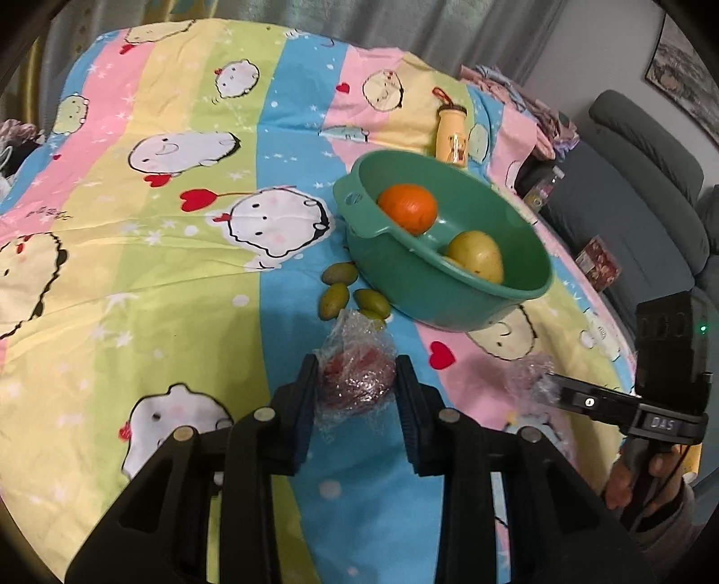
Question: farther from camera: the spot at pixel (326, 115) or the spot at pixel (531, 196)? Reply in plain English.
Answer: The more distant is the spot at pixel (531, 196).

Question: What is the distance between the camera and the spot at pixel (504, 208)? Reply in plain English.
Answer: Roughly 28.2 centimeters.

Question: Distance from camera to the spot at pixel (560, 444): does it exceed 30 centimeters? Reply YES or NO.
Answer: NO.

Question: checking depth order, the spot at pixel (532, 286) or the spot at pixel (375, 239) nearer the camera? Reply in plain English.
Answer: The nearer one is the spot at pixel (375, 239).

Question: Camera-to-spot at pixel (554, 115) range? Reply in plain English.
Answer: 54.4 centimeters or so.

